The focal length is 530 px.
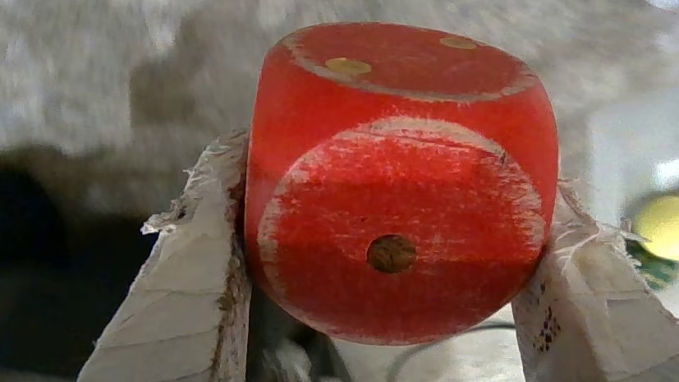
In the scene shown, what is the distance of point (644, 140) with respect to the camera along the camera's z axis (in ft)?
1.68

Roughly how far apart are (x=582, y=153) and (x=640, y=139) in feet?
0.18

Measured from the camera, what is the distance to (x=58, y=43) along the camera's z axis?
1.382 feet

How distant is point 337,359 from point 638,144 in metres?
0.42

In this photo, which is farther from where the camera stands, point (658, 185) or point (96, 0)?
point (658, 185)

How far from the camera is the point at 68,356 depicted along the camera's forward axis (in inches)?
12.25

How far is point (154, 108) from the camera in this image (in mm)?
462

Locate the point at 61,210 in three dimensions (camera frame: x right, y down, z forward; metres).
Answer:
(-0.281, 0.020, 0.524)

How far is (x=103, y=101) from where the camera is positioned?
454 mm

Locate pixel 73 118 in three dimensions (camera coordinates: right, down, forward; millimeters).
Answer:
(-238, -64, 462)

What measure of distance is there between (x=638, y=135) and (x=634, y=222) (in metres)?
0.11

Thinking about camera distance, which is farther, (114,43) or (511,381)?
(511,381)

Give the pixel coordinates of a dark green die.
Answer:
(653, 268)

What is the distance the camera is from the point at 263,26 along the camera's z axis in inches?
16.66

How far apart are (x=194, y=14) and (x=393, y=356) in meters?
0.49

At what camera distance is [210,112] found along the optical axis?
467mm

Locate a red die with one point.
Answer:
(401, 177)

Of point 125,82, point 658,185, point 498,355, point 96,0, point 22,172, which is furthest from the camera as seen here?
point 498,355

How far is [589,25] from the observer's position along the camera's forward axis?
439 millimetres
